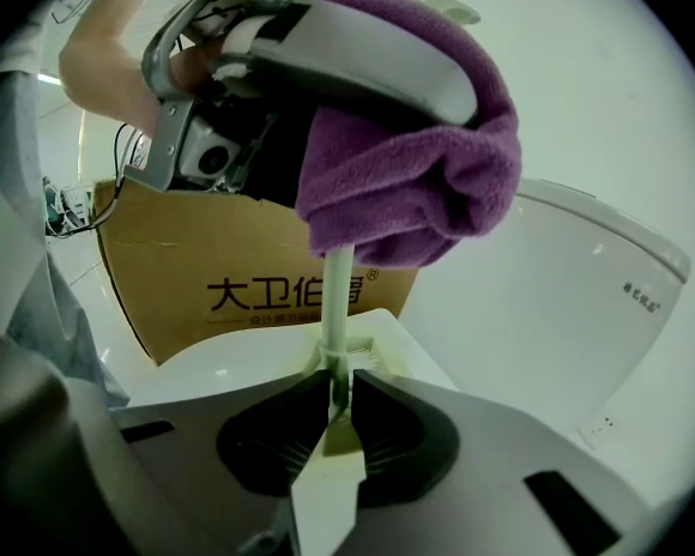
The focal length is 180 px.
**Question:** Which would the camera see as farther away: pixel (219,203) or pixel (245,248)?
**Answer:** Pixel (245,248).

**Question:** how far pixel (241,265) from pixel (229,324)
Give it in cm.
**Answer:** 14.9 centimetres.

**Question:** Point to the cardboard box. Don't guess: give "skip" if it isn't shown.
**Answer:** (193,247)

